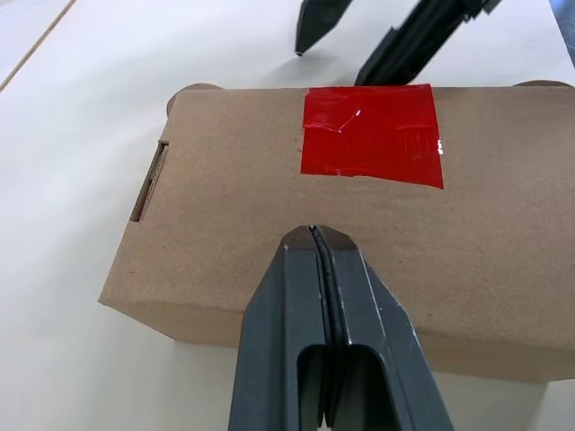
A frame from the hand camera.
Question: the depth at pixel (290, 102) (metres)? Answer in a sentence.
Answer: The camera's distance to pixel (290, 102) comes out to 0.133 m.

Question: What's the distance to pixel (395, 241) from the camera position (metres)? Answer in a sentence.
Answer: Looking through the camera, pixel (395, 241) is about 0.101 m away.

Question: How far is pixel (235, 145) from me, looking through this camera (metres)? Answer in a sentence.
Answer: From the viewpoint of this photo, pixel (235, 145) is 0.127 m away.

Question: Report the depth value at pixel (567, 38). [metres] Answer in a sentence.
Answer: Relative to the camera, pixel (567, 38) sits at a depth of 0.220 m.

